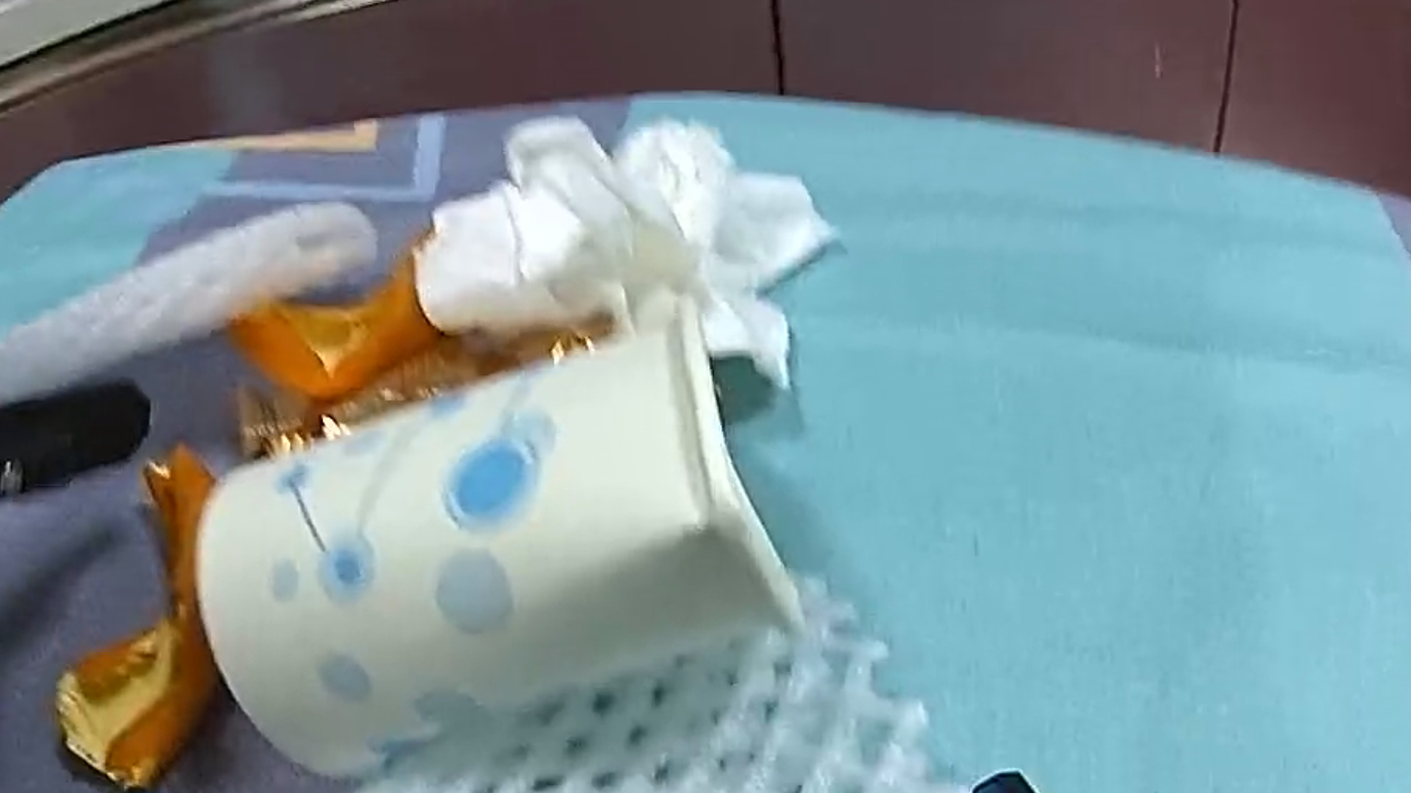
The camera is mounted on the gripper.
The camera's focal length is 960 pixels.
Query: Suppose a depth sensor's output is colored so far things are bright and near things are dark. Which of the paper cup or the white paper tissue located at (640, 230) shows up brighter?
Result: the white paper tissue
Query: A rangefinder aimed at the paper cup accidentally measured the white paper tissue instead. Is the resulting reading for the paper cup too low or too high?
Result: too high
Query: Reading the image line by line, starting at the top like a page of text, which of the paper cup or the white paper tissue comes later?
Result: the paper cup
